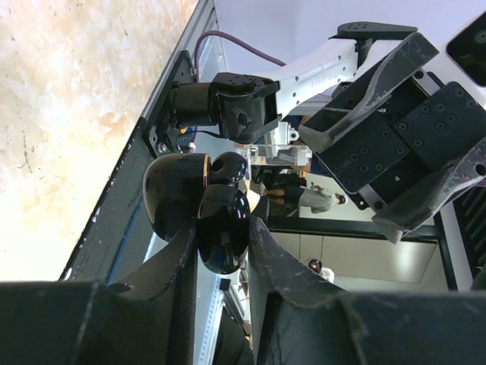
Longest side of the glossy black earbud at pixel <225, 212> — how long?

about 3.7 cm

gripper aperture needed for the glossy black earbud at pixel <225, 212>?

about 2.1 cm

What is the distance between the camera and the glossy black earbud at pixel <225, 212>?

about 12.8 cm

